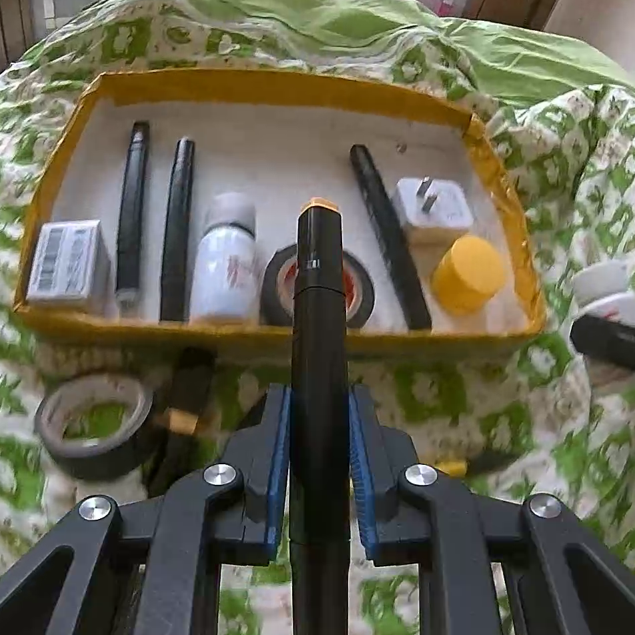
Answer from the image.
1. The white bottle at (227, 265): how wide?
3.0 cm.
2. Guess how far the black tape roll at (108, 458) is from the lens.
13.7 cm.
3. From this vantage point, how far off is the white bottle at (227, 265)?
19.5 cm.
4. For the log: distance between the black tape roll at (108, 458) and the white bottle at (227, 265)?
10.5 cm.
